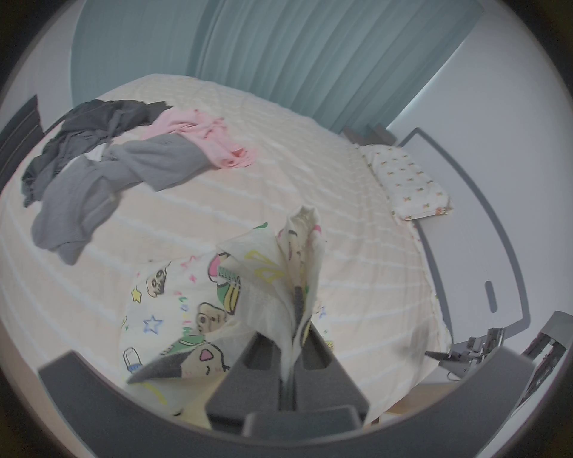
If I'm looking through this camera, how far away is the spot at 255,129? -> The z-distance from the camera to the spot at 255,129 is 531mm.
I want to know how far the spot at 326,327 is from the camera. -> The z-distance from the camera to the spot at 326,327 is 265mm.
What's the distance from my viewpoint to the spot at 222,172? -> The spot at 222,172 sits 352mm from the camera.
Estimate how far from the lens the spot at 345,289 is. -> The depth of the spot at 345,289 is 329mm.
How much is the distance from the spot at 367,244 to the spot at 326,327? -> The real-world distance between the spot at 367,244 and the spot at 326,327 is approximately 291mm.
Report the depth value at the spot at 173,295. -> In this image, the depth of the spot at 173,295 is roughly 159mm.
